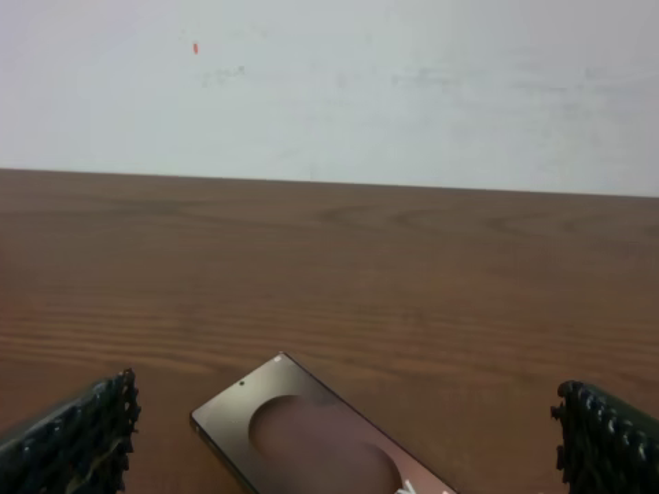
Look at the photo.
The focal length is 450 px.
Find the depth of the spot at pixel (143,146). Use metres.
0.611
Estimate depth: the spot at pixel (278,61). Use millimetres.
546
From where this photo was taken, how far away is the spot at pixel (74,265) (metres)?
0.435
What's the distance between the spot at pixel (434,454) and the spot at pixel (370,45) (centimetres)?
45.2
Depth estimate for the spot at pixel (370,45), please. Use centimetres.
53.0
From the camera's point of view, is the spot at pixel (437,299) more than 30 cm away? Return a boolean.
true
